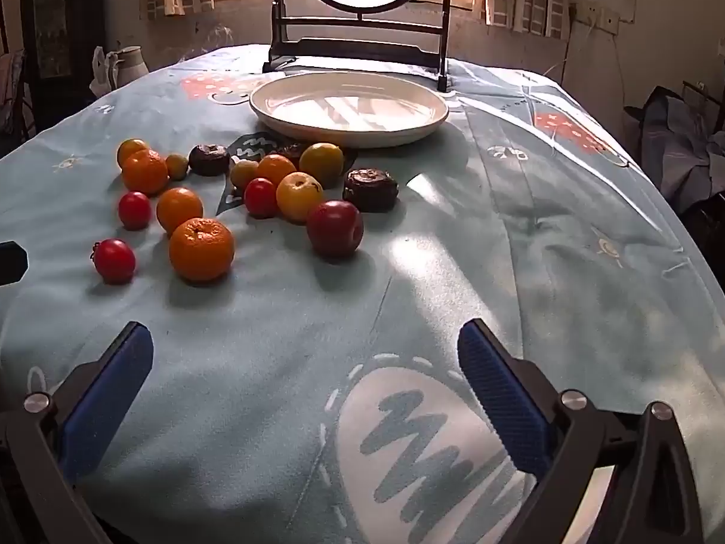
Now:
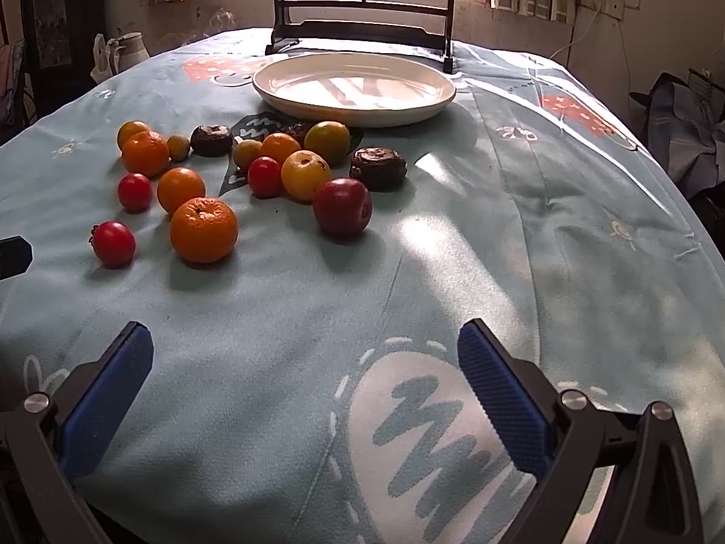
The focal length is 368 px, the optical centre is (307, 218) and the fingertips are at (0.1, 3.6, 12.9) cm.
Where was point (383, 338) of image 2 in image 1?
[372, 354]
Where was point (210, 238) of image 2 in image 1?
[207, 257]
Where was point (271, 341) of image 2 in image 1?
[265, 357]
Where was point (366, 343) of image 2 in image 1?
[355, 359]
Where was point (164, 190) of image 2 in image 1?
[164, 210]
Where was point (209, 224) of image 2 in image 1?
[206, 244]
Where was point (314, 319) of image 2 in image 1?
[306, 336]
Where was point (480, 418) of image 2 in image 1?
[465, 428]
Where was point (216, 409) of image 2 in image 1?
[214, 420]
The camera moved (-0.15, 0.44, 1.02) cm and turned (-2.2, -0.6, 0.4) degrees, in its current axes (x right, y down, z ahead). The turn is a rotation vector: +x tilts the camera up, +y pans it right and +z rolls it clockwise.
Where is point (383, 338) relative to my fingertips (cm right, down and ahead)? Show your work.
Same point in image 1: (372, 354)
Lens distortion: small
Without the rotation = (372, 354) rotated by (2.2, 0.6, -0.4) degrees = (376, 338)
Disparity in x = 376 - 383 = -7 px, too small to triangulate
Depth by eye ≈ 17.0 cm
Right of the camera ≈ 3.7 cm
Down from the camera ≈ 5.8 cm
From the fingertips = (right, down, depth) - fingertips = (3.7, 5.8, 17.0) - (0.1, 3.6, 12.9) = (3.6, 2.2, 4.1) cm
If I closed now, would that point be between the fingertips? no
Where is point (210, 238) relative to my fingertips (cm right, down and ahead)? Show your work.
Same point in image 1: (207, 257)
Lens distortion: small
Without the rotation = (207, 257) rotated by (2.2, 0.6, -0.4) degrees = (212, 243)
Disparity in y = 243 - 238 = 5 px, too small to triangulate
Depth by eye ≈ 21.9 cm
Right of the camera = (x - centre x) · depth / focal length = (210 - 307) · 21.9 / 368 = -5.8 cm
Down from the camera = (y - centre y) · depth / focal length = (238 - 218) · 21.9 / 368 = 1.2 cm
From the fingertips = (right, down, depth) - fingertips = (-5.8, 1.2, 21.9) - (0.1, 3.6, 12.9) = (-5.9, -2.4, 9.0) cm
If I closed now, would that point be between the fingertips? no
